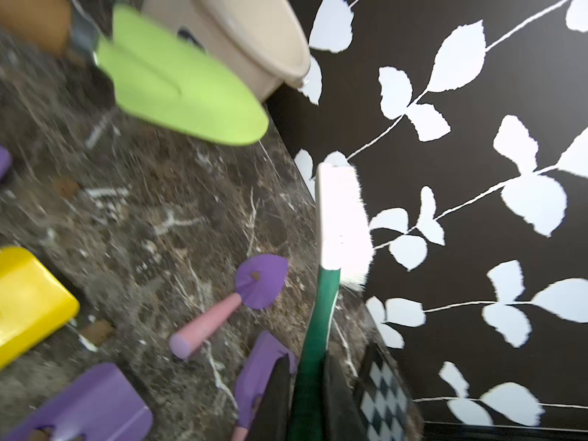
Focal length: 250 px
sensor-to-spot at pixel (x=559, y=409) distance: 46 centimeters
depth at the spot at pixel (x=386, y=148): 51 centimeters
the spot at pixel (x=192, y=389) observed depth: 27 centimeters
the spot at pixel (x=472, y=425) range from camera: 56 centimeters
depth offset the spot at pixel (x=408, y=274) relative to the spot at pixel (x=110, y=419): 35 centimeters
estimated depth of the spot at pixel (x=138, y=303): 26 centimeters
